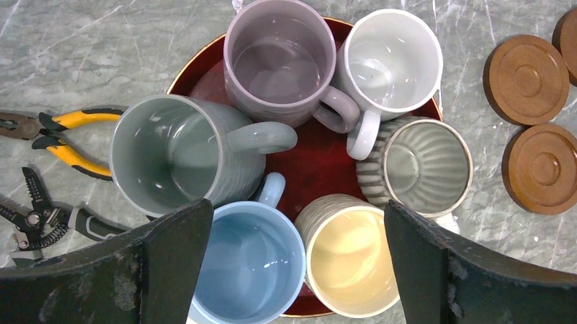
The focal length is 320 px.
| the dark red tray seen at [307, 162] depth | 33.8 cm |
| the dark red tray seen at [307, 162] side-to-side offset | 0.3 cm to the right |
